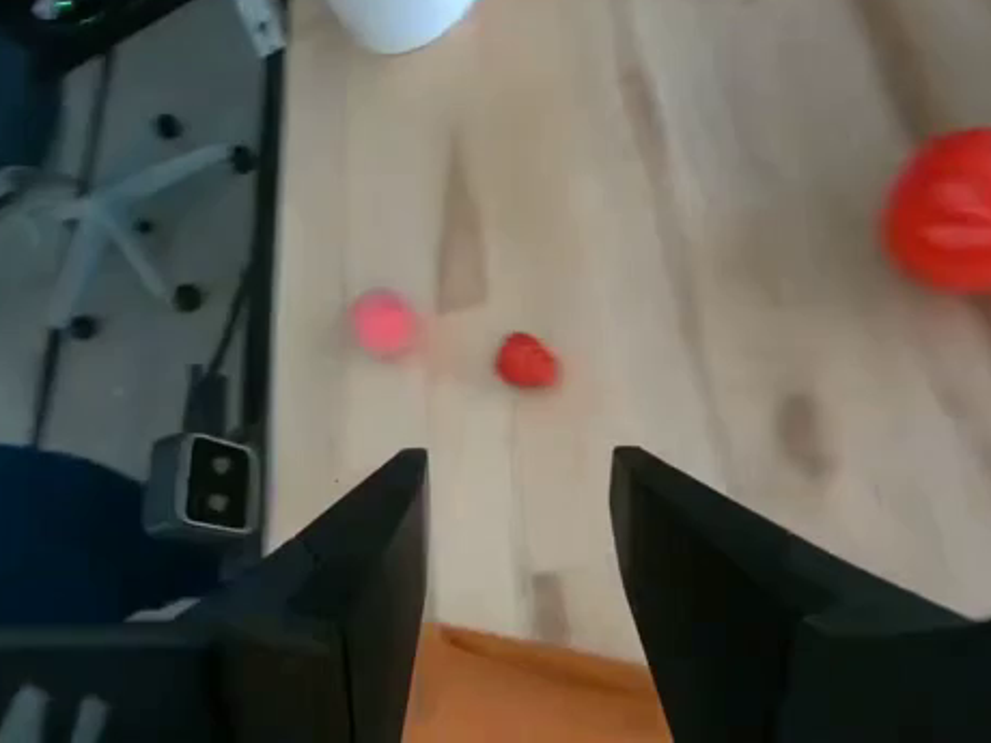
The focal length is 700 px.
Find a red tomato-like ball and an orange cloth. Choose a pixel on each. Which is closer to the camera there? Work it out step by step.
Red tomato-like ball: pixel (983, 207), depth ≈ 21.9 cm
Orange cloth: pixel (500, 690), depth ≈ 26.5 cm
Comparison: 21.9 < 26.5
Closer: red tomato-like ball
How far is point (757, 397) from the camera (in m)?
0.27
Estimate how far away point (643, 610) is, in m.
0.09
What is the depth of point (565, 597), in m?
0.28
